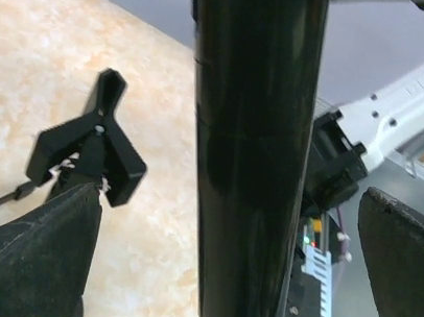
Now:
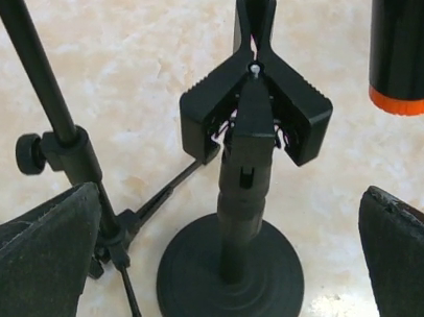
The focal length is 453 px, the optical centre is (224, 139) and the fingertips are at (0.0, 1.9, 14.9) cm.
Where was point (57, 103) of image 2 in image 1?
out of view
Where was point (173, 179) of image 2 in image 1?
out of view
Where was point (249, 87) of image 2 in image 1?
[91, 140]
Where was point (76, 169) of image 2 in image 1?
out of view
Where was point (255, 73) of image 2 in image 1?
[98, 132]
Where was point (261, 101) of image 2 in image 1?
[98, 153]
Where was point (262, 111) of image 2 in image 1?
[97, 160]
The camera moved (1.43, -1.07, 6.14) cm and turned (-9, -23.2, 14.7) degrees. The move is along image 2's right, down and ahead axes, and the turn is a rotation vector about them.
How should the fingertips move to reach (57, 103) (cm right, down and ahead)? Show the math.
Same point in image 1: out of view, so can't triangulate
Estimated depth ≈ 20.1 cm
Right of the camera = (x - centre x) * depth / focal length = (57 - 224) * 20.1 / 453 = -7.4 cm
Down from the camera = (y - centre y) * depth / focal length = (103 - 139) * 20.1 / 453 = -1.6 cm
From the fingertips = (right, down, depth) - fingertips = (-7.4, -1.6, 20.1) - (0.0, 1.9, 14.9) = (-7.4, -3.5, 5.2) cm
If I closed now, would that point be between the fingertips? no
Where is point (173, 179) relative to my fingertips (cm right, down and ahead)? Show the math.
Same point in image 1: out of view, so can't triangulate
Estimated depth ≈ 38.3 cm
Right of the camera = (x - centre x) * depth / focal length = (173 - 224) * 38.3 / 453 = -4.3 cm
Down from the camera = (y - centre y) * depth / focal length = (179 - 139) * 38.3 / 453 = 3.4 cm
From the fingertips = (right, down, depth) - fingertips = (-4.3, 3.4, 38.3) - (0.0, 1.9, 14.9) = (-4.3, 1.5, 23.4) cm
If I closed now, would that point be between the fingertips? no
